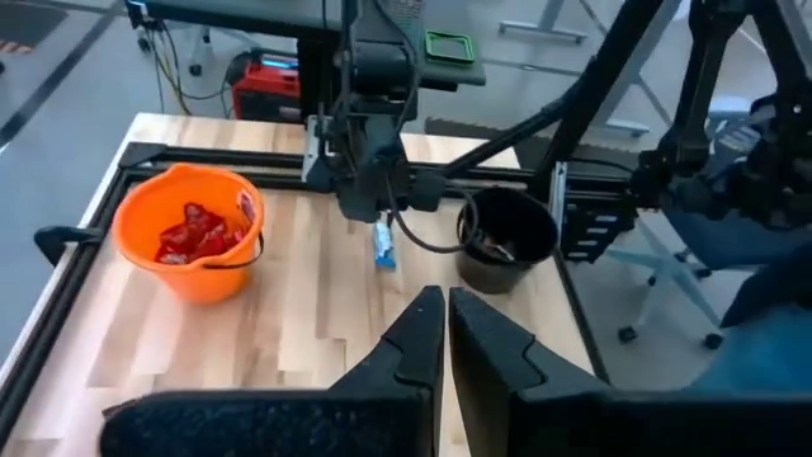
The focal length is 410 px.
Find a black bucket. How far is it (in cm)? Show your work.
Position in the image: (517, 224)
Edges: (494, 294), (523, 191)
Span in pixels = sqrt((523 - 494)^2 + (294 - 191)^2) = 107 px
True span: about 16.7 cm
Depth = focal length * true span / span in pixels = 410 * 16.7 / 107 = 64.0 cm
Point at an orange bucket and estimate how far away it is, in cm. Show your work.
Position in the image: (204, 281)
Edges: (140, 185), (249, 264)
Span in pixels = sqrt((249 - 140)^2 + (264 - 185)^2) = 135 px
True span: about 17.3 cm
Depth = focal length * true span / span in pixels = 410 * 17.3 / 135 = 52.5 cm
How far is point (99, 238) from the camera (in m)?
0.582
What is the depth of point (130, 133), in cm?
74.4
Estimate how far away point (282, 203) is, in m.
0.703
